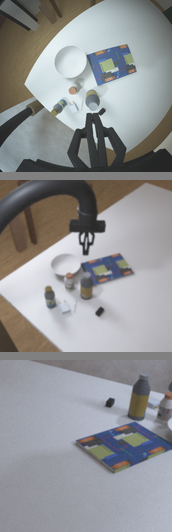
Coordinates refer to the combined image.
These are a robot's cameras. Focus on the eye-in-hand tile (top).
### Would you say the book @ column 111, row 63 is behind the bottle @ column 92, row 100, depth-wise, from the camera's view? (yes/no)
yes

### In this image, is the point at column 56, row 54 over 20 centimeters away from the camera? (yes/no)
yes

